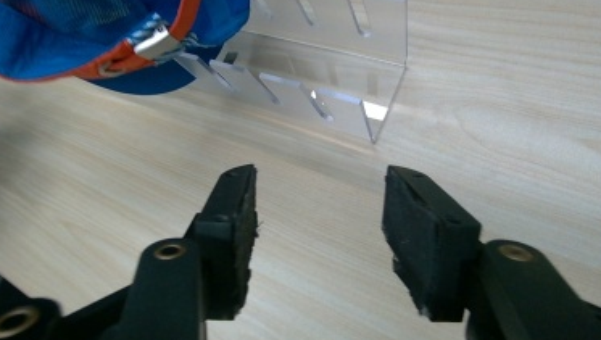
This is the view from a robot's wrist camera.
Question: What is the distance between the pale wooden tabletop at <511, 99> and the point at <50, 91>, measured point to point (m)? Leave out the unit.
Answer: 0.435

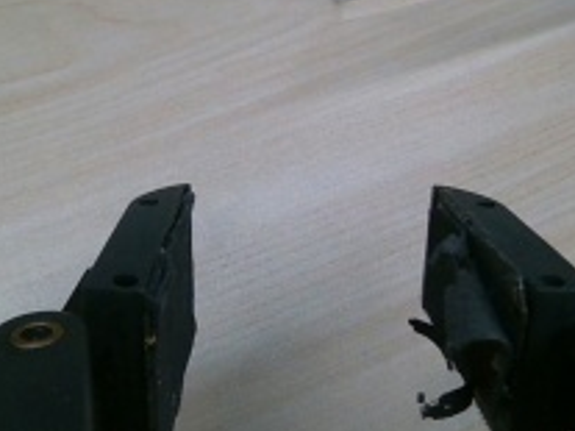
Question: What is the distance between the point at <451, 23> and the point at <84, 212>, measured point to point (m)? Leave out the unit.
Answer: 0.131

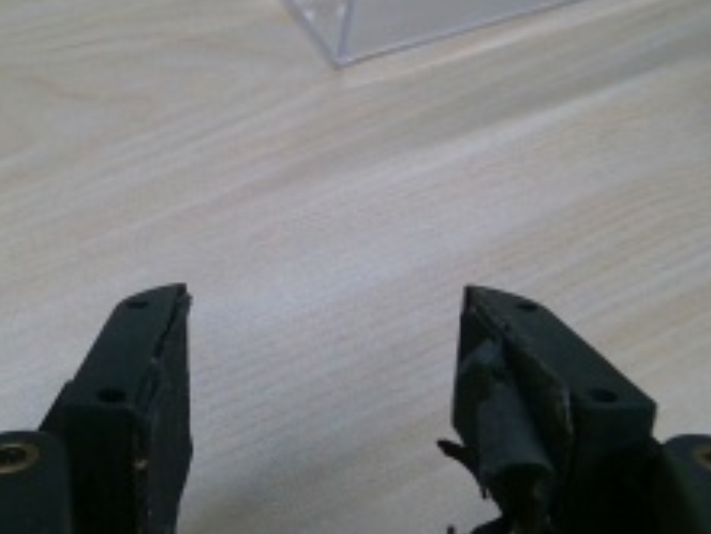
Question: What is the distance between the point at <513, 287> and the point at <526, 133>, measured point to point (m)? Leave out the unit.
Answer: 0.051

